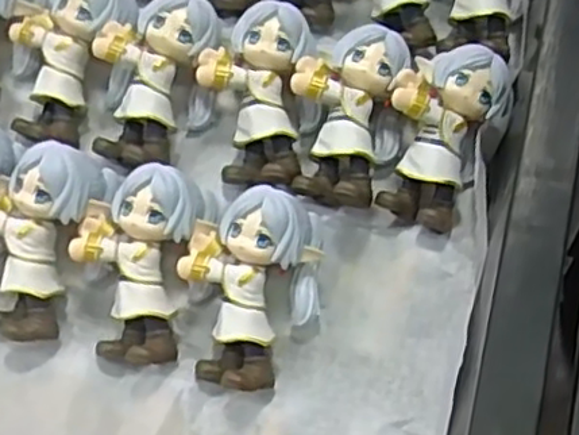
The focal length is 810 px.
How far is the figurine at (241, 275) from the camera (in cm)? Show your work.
Edge pixels: (250, 187), (250, 391)
Real size ~ 6.4 cm
Apparent size = 391 - 187 = 204 px
Depth = focal length * real size / apparent size = 810 * 6.4 / 204 = 25.4 cm
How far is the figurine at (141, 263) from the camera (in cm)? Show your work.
Edge pixels: (152, 163), (113, 361)
Real size ~ 6.5 cm
Apparent size = sqrt((152 - 113)**2 + (361 - 163)**2) = 202 px
Depth = focal length * real size / apparent size = 810 * 6.5 / 202 = 26.1 cm
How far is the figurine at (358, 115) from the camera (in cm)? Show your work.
Edge pixels: (358, 26), (337, 207)
Real size ~ 6.2 cm
Apparent size = sqrt((358 - 337)**2 + (207 - 26)**2) = 182 px
Depth = focal length * real size / apparent size = 810 * 6.2 / 182 = 27.6 cm
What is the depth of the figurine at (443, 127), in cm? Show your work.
Edge pixels: (484, 45), (397, 220)
Real size ~ 6.5 cm
Apparent size = sqrt((484 - 397)**2 + (220 - 45)**2) = 195 px
Depth = focal length * real size / apparent size = 810 * 6.5 / 195 = 27.0 cm
